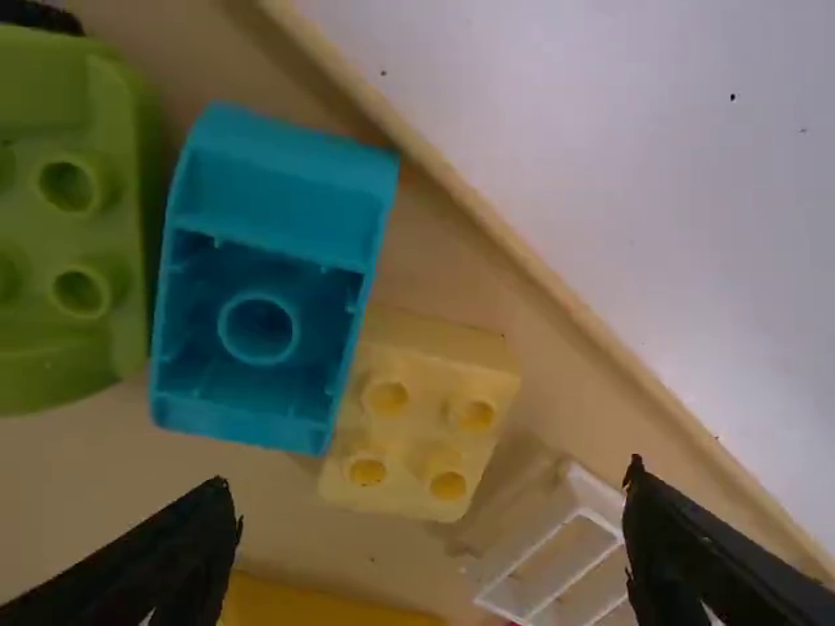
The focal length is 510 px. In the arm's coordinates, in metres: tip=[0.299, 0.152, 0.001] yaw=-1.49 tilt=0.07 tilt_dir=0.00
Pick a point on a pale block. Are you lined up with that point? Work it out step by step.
Pale block: at (424, 416)
Where the gripper would land: (431, 481)
Offset right in the image ≈ -0.001 m
Offset up in the image ≈ 0.015 m
Image right, in the arm's axes = (cos(yaw), sin(yaw)) = (cos(-1.49), sin(-1.49)) = (0.081, -0.997)
Image up, in the arm's axes = (-sin(yaw), cos(yaw)) = (0.997, 0.081)
Move = offset right × image right + offset up × image up = -0.001 × (0.081, -0.997) + 0.015 × (0.997, 0.081) = (0.015, 0.002) m
Target = tip + move = (0.299, 0.152) + (0.015, 0.002) = (0.314, 0.154) m
Distance to move = √(0.015² + 0.002²) = 0.015 m
Lined up (within 0.02 m)? 0.015 < 0.02, so yes
